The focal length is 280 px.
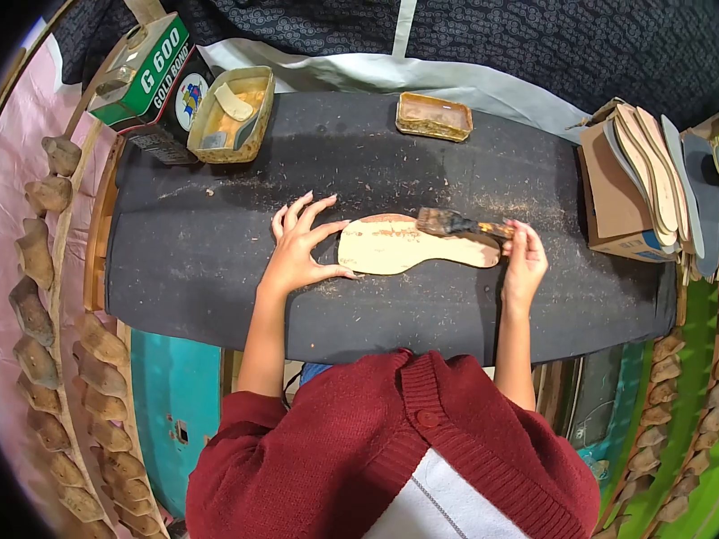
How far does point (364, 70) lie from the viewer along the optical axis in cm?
53.5

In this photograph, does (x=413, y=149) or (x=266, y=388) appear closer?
(x=266, y=388)

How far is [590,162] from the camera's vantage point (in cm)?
35.4

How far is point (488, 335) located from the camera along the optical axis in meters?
0.389

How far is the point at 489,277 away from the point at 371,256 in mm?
189

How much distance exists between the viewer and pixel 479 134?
0.421 meters

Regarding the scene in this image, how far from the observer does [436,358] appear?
0.924ft

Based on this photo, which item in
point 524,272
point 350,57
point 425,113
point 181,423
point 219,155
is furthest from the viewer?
point 181,423

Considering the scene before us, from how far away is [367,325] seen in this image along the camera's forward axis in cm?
39.3

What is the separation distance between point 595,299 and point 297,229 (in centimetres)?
55.8

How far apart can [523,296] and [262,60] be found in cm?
76.5

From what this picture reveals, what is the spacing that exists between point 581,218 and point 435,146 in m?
0.348

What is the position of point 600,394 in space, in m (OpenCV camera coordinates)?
(0.822, 0.446, 0.608)

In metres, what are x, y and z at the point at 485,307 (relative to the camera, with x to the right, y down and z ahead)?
(0.195, 0.060, 0.394)

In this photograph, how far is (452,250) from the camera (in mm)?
391

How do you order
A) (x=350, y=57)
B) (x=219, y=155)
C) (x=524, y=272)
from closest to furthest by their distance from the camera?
(x=524, y=272), (x=219, y=155), (x=350, y=57)

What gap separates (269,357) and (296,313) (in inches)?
3.05

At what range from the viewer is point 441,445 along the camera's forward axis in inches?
7.16

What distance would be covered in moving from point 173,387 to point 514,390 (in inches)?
33.57

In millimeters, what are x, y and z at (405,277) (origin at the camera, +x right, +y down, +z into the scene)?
(66, 12, 399)

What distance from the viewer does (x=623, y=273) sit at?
401mm

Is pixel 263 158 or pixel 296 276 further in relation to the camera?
pixel 263 158

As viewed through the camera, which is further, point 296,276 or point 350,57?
point 350,57
